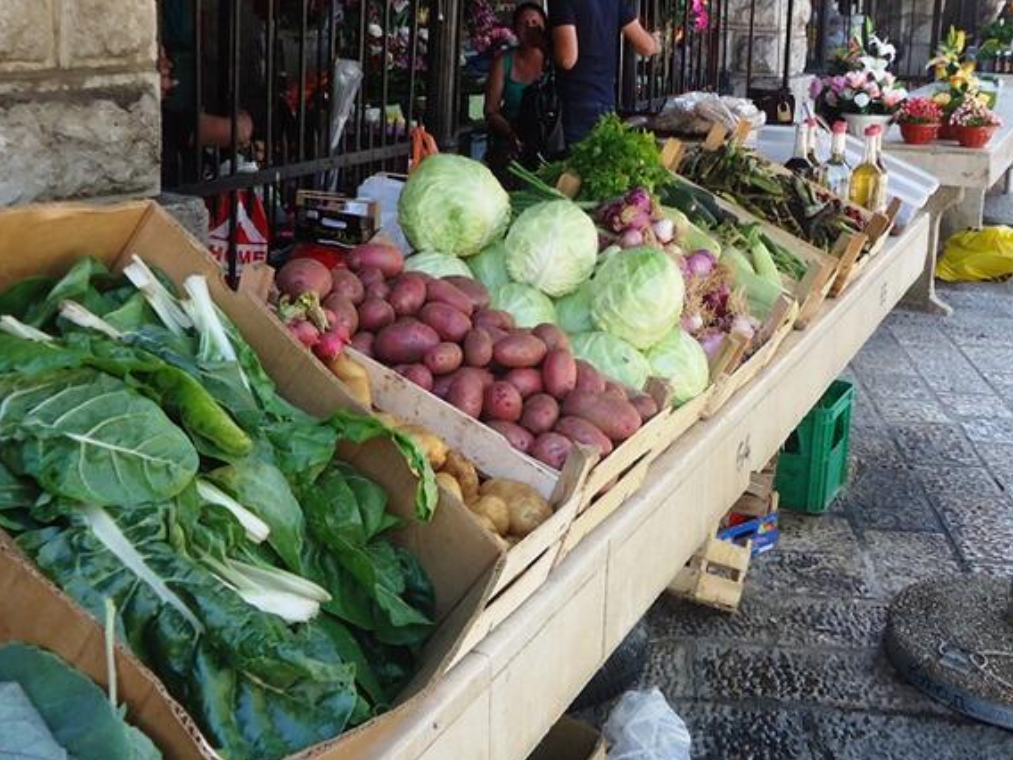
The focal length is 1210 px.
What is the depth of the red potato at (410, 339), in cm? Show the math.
Edge pixels: (371, 346), (439, 338)
True size: about 14.2 cm
Size in pixels = sqrt((439 - 371)^2 + (346 - 338)^2) = 68 px
Depth = focal length * true size / size in pixels = 1210 * 14.2 / 68 = 252.7 cm
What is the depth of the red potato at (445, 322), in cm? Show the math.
Edge pixels: (423, 305), (466, 334)
True size: about 11.4 cm
Size in pixels = sqrt((466 - 423)^2 + (334 - 305)^2) = 52 px
Depth = focal length * true size / size in pixels = 1210 * 11.4 / 52 = 265.3 cm
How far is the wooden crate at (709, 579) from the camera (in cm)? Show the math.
Edge pixels: (672, 580), (741, 601)
True size: about 20.3 cm
Size in pixels = sqrt((741 - 672)^2 + (601 - 580)^2) = 72 px
Depth = focal length * true size / size in pixels = 1210 * 20.3 / 72 = 341.2 cm
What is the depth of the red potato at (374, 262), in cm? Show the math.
Edge pixels: (345, 259), (404, 262)
True size: about 13.7 cm
Size in pixels = sqrt((404 - 345)^2 + (262 - 259)^2) = 59 px
Depth = focal length * true size / size in pixels = 1210 * 13.7 / 59 = 281.0 cm
